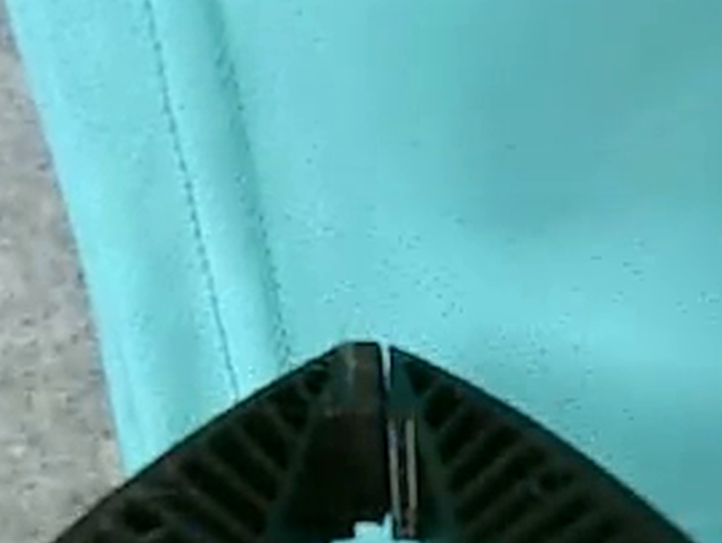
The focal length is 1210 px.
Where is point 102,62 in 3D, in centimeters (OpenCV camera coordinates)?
(-2.9, -2.4, 13.8)

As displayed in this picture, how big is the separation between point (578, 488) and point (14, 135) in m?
0.083

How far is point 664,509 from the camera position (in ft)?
0.509

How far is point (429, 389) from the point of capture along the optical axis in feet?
0.402

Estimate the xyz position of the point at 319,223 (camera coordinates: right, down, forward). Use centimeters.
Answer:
(-0.5, -0.6, 14.8)

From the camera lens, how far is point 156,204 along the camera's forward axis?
14.5 cm

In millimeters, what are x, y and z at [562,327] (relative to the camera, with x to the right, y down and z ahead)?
(24, 7, 147)

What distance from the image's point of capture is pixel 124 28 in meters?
0.136

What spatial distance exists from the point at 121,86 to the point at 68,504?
6.2 centimetres

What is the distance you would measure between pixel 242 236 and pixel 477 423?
43 mm

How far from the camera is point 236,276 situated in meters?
0.148

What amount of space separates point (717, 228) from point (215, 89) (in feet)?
0.200

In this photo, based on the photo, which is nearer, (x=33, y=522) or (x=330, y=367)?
(x=330, y=367)

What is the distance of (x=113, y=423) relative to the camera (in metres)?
0.165

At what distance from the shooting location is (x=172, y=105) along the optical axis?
5.51 inches

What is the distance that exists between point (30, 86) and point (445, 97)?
0.156 ft

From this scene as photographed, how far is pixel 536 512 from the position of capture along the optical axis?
0.102 m

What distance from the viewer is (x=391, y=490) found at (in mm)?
120

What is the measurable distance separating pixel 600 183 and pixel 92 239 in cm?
6.0
